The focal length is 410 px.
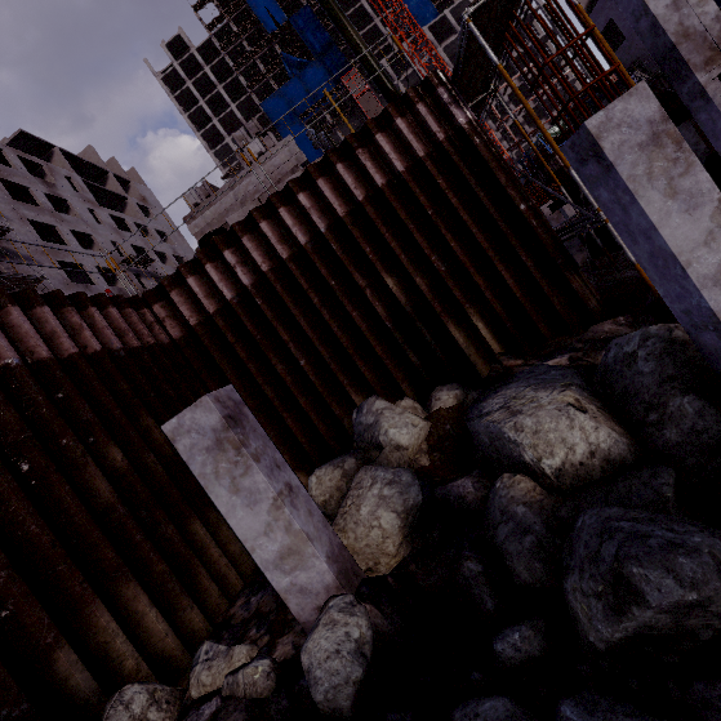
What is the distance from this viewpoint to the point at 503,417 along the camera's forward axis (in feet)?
16.3

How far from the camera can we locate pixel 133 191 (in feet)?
183

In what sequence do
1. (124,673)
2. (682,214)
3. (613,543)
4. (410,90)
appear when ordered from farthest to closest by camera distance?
(410,90) → (124,673) → (682,214) → (613,543)

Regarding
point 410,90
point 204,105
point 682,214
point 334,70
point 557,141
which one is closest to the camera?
point 682,214

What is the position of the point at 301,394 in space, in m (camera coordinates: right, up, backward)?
(-1.26, -0.70, -9.01)

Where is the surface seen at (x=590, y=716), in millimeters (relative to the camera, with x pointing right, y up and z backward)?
(1578, -2431, -2887)

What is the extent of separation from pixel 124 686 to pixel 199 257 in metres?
7.18

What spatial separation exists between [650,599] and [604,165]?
138 inches

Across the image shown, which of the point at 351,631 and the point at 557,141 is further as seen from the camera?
the point at 557,141

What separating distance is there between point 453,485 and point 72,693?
453cm

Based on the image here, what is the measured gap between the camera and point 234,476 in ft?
14.2

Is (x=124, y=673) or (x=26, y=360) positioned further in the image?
(x=26, y=360)

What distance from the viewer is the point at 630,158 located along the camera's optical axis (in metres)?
3.53

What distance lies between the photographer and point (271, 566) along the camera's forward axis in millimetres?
4396

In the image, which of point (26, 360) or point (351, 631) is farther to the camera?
point (26, 360)

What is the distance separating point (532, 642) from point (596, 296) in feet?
22.4

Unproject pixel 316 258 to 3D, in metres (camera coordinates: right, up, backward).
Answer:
(-0.91, 2.15, -8.61)

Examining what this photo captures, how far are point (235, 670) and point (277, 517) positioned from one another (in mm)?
1570

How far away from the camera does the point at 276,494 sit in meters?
4.30

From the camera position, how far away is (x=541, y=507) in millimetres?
4384

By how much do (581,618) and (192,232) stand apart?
40.9ft

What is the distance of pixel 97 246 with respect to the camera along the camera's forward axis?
40442 millimetres

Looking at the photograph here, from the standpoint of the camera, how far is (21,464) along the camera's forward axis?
503cm
